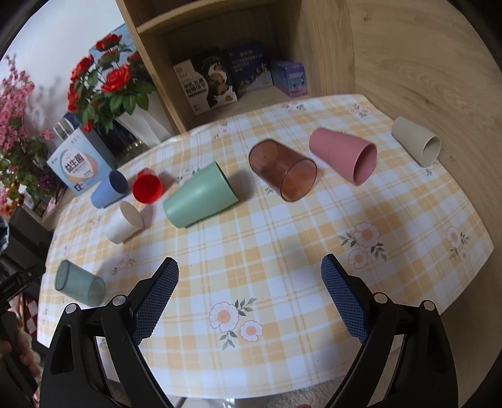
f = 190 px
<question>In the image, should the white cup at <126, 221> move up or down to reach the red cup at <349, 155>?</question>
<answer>Up</answer>
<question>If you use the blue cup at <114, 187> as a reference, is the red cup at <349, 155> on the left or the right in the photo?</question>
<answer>Right</answer>
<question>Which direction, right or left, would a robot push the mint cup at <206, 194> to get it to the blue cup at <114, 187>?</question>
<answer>Left</answer>
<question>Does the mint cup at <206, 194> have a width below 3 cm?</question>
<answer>Nope</answer>
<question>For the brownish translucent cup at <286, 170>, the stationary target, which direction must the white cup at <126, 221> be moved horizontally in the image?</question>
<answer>Right</answer>
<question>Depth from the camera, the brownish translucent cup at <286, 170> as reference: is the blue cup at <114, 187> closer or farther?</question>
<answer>Farther</answer>
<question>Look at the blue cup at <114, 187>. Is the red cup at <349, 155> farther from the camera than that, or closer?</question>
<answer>Closer</answer>
